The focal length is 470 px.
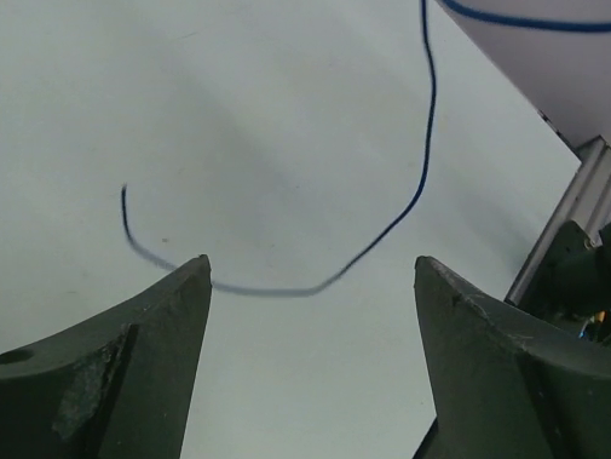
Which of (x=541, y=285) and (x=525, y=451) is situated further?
(x=541, y=285)

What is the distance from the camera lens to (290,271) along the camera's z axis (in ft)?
1.250

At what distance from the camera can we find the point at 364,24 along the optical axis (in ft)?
1.827

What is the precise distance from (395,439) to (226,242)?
19.7 centimetres

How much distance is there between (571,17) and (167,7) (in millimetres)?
531

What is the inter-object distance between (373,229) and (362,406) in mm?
154

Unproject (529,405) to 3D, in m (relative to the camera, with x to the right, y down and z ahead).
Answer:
(0.034, 0.027, 0.072)

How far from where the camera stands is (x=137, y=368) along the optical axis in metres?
0.092

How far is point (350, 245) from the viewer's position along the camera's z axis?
0.416 m

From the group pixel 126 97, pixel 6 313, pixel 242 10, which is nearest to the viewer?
pixel 6 313

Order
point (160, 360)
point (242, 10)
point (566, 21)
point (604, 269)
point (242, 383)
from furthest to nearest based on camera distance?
point (566, 21)
point (242, 10)
point (604, 269)
point (242, 383)
point (160, 360)

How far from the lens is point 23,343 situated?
0.285 m

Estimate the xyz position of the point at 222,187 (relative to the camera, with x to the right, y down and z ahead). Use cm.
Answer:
(-6.8, -3.4, 38.5)

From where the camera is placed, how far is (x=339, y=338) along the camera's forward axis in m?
0.376

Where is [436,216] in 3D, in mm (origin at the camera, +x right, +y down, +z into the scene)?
(133, -14, 476)

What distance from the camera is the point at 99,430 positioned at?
7.7 cm

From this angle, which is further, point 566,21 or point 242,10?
point 566,21

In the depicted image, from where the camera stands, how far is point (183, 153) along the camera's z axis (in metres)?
0.382

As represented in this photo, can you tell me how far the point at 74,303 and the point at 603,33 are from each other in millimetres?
697

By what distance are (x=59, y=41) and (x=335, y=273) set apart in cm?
29.1

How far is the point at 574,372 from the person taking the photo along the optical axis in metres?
0.063

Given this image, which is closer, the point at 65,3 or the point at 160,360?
the point at 160,360

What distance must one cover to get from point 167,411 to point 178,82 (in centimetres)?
35.1
